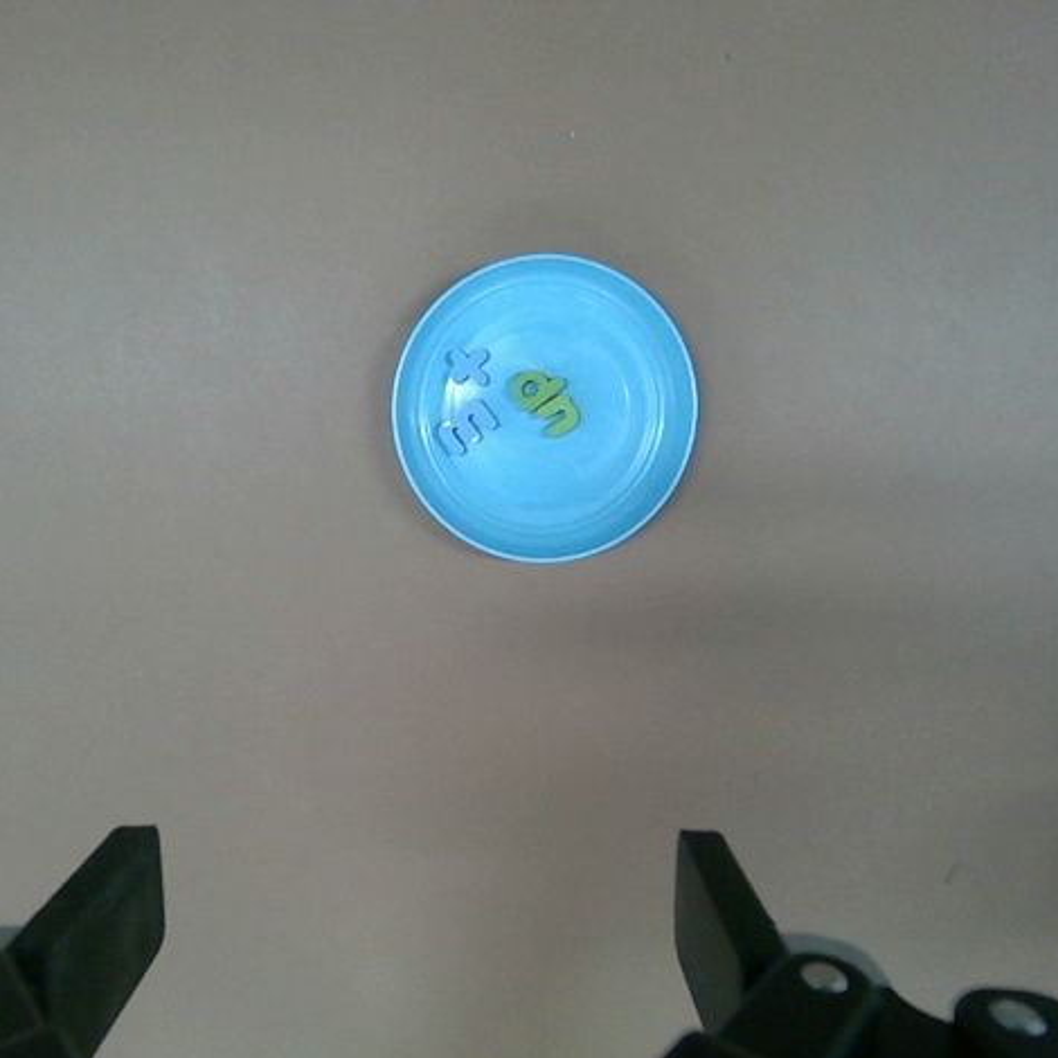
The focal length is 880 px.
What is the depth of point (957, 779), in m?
0.642
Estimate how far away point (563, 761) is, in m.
0.639
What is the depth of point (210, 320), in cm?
58.7
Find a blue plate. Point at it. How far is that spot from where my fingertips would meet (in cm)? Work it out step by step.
Where the fingertips would meet: pixel (418, 879), depth ~ 16.4 cm
Blue plate: pixel (543, 404), depth ~ 58.7 cm
Forward = object depth - fingertip depth = 58.7 - 16.4 = 42.3 cm
Right of the fingertips ~ 5.8 cm
Down from the fingertips ~ -16.0 cm
Distance = sqrt(forward**2 + right**2 + down**2) = sqrt(42.3**2 + 5.8**2 + (-16.0)**2) = 45.6 cm
